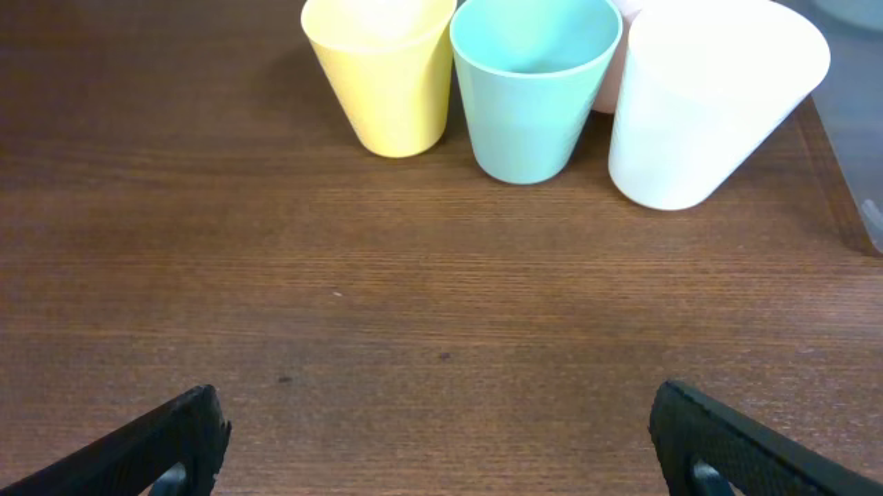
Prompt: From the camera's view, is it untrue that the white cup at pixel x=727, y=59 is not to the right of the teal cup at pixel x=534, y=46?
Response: yes

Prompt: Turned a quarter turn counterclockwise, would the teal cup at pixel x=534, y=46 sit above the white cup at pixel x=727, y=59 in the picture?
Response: no

